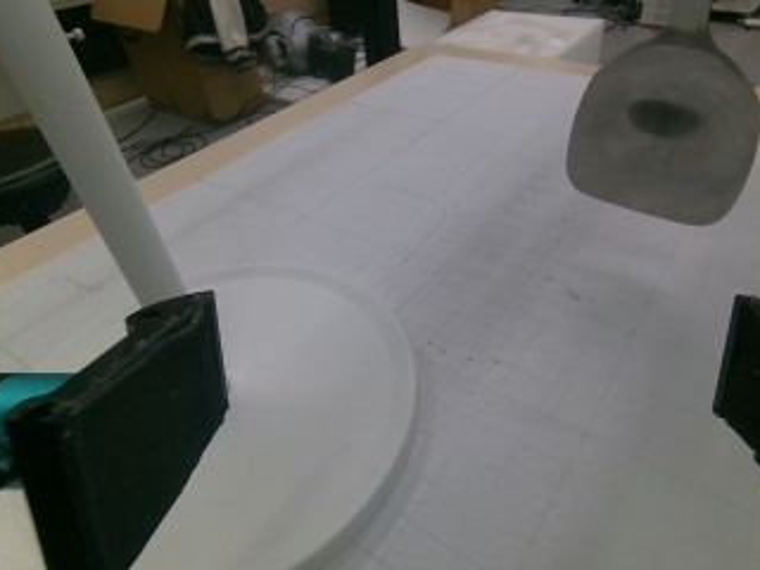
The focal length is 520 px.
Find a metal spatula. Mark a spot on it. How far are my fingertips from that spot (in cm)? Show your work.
Where the fingertips would meet: at (462, 319), depth ≈ 11.4 cm
Metal spatula: at (668, 117), depth ≈ 25.0 cm
Ahead = object depth - fingertip depth = 25.0 - 11.4 = 13.6 cm
Right of the fingertips ≈ 11.2 cm
Down from the fingertips ≈ -8.9 cm
Distance = √(ahead² + right² + down²) = √(13.6² + 11.2² + (-8.9)²) = 19.7 cm
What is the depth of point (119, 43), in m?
2.208
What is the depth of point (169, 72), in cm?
206.5
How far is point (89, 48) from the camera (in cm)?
214.6
